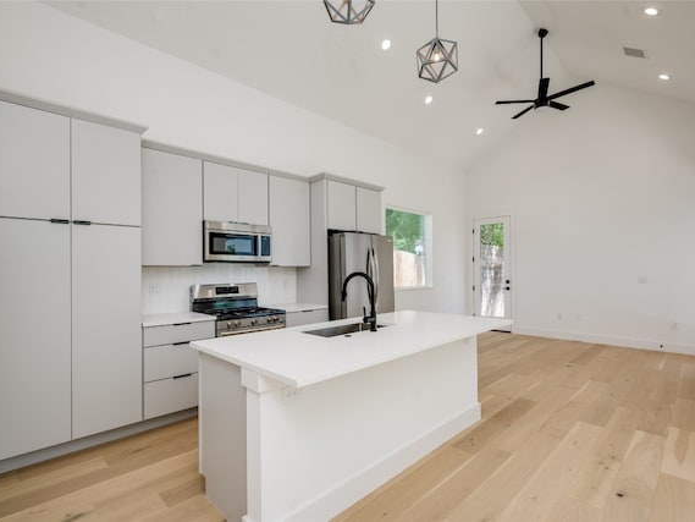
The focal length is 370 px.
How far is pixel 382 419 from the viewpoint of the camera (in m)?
2.17

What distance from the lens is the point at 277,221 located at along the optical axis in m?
3.97

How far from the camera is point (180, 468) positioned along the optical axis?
2.26 metres

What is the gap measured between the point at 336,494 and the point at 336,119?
14.3 ft

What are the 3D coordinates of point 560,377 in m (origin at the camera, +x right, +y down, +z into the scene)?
(2.38, 1.30, 4.13)

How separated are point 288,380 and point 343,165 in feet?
13.5

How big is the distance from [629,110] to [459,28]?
328 cm

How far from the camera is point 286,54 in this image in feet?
12.3

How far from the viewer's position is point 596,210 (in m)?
5.90

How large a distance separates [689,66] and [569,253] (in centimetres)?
292

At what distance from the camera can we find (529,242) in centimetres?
661

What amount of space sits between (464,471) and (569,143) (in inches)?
231

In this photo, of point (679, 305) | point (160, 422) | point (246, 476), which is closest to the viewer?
point (246, 476)

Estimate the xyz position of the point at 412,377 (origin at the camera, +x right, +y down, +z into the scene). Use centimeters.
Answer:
(42, 75, 237)

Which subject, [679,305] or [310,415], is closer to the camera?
[310,415]

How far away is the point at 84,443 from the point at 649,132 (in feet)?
24.8

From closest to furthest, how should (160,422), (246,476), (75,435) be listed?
(246,476) < (75,435) < (160,422)

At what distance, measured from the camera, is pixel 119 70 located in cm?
313

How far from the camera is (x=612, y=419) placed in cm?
300

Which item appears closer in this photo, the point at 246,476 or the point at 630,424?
the point at 246,476

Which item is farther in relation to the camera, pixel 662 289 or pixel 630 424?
pixel 662 289

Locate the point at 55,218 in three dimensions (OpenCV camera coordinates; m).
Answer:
(-1.90, -0.28, 2.38)

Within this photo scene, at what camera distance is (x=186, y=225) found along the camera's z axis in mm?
3261
